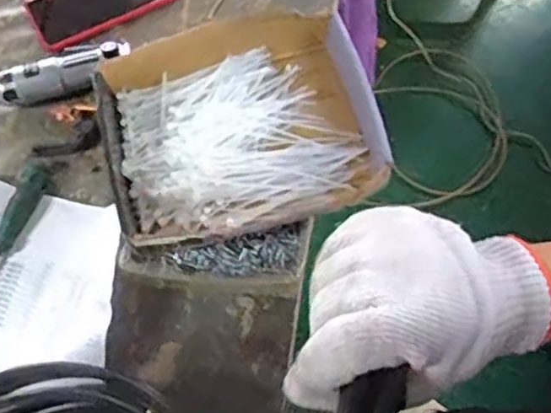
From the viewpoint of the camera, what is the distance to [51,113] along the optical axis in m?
0.72

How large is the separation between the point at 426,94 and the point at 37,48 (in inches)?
43.11

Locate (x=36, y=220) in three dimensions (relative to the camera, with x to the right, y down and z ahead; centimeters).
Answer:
(-24.4, 1.4, 68.2)

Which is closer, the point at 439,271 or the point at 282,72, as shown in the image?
the point at 439,271

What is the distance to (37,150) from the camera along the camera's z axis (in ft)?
2.33

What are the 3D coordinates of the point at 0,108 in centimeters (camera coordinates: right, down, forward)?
(-29.7, -10.7, 71.8)

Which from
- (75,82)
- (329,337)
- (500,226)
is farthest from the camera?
(500,226)

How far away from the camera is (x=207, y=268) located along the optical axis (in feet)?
2.05

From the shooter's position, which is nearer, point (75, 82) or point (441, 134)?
point (75, 82)

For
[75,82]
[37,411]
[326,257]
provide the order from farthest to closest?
[75,82] → [37,411] → [326,257]

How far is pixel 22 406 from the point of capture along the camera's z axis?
49.8 cm

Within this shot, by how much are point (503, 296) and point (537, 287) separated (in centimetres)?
2.6

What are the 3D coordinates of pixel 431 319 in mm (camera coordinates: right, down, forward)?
(68, 49, 293)

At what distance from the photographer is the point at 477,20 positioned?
1754mm

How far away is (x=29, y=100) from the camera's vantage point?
0.71 meters

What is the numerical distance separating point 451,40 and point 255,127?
48.11 inches

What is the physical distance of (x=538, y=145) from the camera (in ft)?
5.27

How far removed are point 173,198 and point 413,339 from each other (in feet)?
1.18

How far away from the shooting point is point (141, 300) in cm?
65.4

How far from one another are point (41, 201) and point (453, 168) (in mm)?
1109

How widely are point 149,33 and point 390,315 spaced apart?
571 mm

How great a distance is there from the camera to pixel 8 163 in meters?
0.71

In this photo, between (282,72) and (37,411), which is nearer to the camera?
(37,411)
